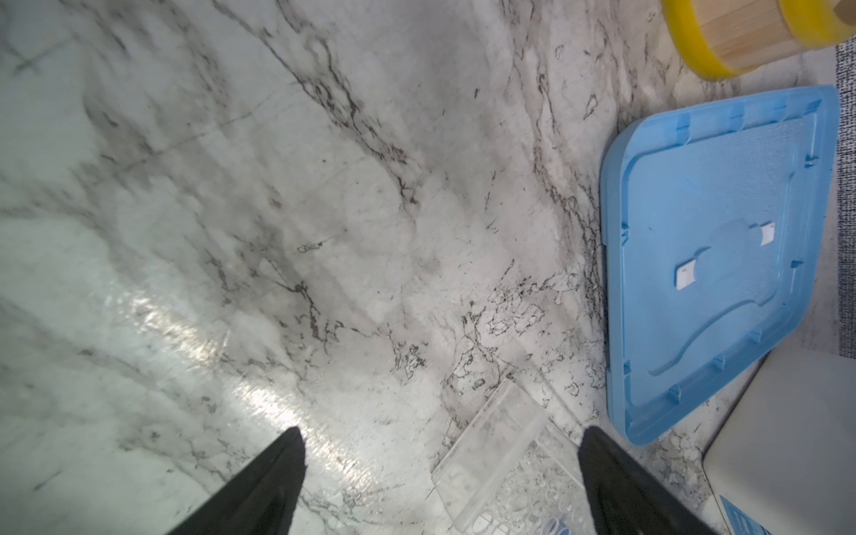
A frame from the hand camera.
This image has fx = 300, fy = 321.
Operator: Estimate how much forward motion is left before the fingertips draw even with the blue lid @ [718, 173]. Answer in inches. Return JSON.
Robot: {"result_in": 7.7}
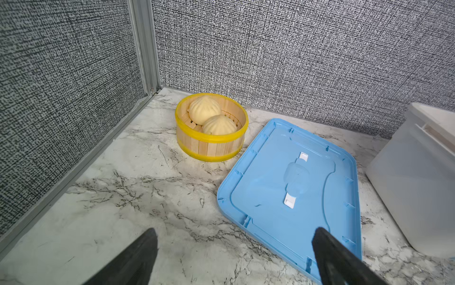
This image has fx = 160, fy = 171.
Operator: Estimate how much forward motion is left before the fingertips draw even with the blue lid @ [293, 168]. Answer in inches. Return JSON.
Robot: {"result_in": 9.5}
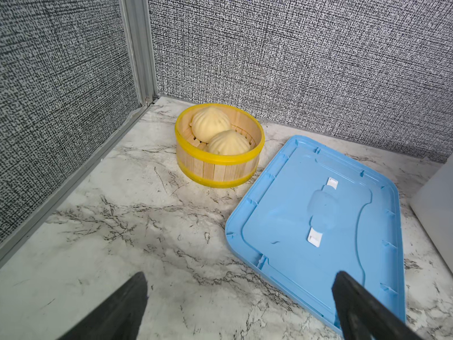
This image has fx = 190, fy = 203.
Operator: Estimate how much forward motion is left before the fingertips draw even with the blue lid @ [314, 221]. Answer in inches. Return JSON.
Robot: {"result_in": 7.3}
